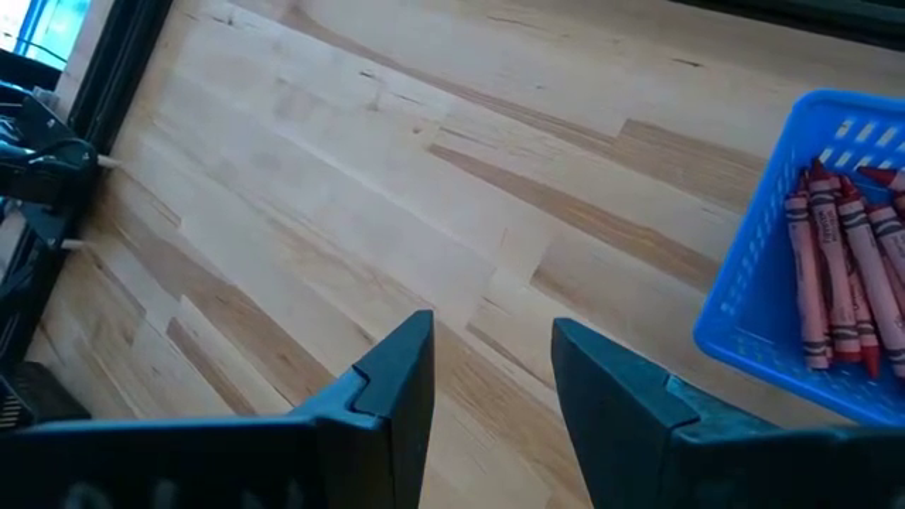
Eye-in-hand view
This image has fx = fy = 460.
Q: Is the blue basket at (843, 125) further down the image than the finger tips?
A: No.
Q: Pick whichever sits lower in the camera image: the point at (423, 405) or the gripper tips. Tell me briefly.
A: In the camera image, the point at (423, 405) appears lower than the gripper tips.
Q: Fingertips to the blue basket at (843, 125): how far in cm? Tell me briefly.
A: The gap is 17.9 centimetres.
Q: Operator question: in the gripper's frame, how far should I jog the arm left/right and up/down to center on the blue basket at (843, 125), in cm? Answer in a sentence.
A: The gripper should go 14.5 centimetres to the right and 4.0 centimetres up.
